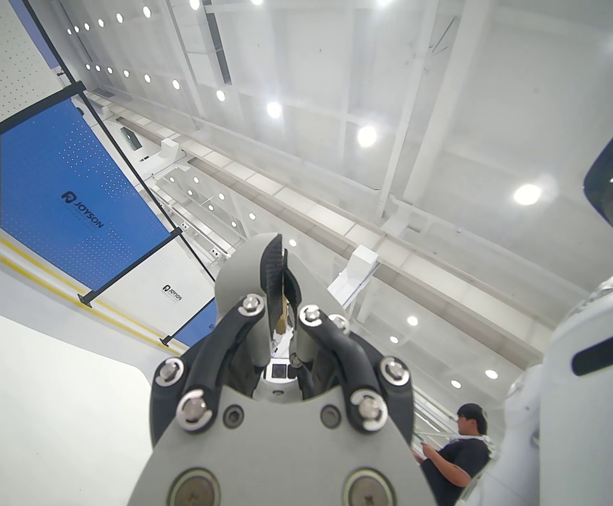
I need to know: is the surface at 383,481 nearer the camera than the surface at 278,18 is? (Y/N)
Y

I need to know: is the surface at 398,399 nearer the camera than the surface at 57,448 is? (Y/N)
Y

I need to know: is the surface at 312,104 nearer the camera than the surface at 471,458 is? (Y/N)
N

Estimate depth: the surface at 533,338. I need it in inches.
The estimated depth of the surface at 533,338 from the camera is 129.8 inches.

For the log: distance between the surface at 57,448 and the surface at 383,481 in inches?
The segment joining the surface at 57,448 and the surface at 383,481 has a length of 17.8 inches.

